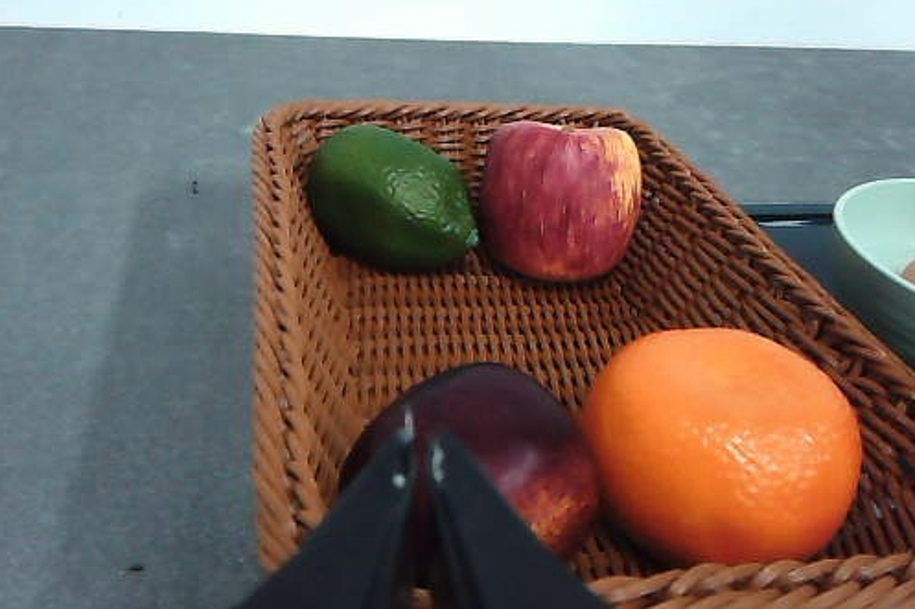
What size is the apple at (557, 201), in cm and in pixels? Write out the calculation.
Actual size ≈ 6.7 cm
Opposite edges: (481, 196), (639, 208)
Apparent size = √((639 − 481)² + (208 − 196)²) = 158 px
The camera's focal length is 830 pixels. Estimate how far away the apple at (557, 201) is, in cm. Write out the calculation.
Depth = focal length × actual size / apparent size = 830 × 6.7 / 158 = 35.2 cm
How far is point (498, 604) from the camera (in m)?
0.08
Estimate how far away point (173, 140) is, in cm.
50.8
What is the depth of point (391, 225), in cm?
35.5
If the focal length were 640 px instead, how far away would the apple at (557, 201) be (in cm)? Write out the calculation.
Depth = focal length × actual size / apparent size = 640 × 6.7 / 158 = 27.1 cm
